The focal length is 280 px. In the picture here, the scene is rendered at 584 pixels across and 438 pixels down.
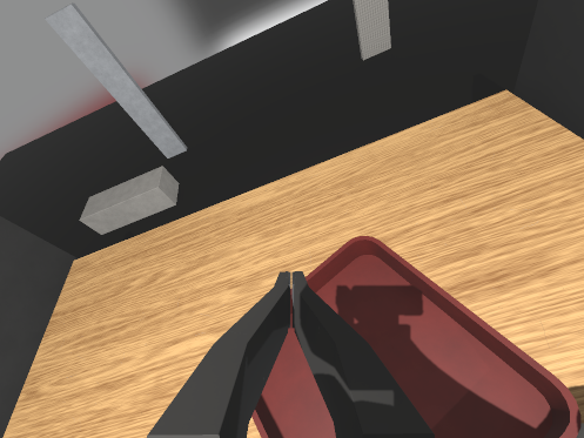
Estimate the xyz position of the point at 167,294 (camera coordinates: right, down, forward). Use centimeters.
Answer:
(-26.3, 15.9, 60.3)

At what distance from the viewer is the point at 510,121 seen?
570mm

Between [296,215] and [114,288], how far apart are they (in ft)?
1.515

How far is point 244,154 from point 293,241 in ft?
6.002

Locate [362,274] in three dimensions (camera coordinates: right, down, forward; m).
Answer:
(0.119, 0.093, 0.480)

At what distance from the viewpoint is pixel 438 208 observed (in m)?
0.508

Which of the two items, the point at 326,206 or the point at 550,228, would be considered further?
the point at 326,206

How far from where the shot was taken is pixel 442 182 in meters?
0.538

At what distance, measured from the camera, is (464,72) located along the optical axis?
1970mm

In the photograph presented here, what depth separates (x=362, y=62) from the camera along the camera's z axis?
8.258ft

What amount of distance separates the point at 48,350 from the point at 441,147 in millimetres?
946

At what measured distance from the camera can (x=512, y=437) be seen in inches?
12.16

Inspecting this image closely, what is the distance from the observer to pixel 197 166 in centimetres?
240.6

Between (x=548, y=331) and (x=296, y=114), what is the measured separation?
2275 millimetres

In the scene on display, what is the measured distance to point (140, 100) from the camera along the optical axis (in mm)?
2237

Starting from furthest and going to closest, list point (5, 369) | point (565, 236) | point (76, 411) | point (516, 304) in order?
point (5, 369), point (76, 411), point (565, 236), point (516, 304)
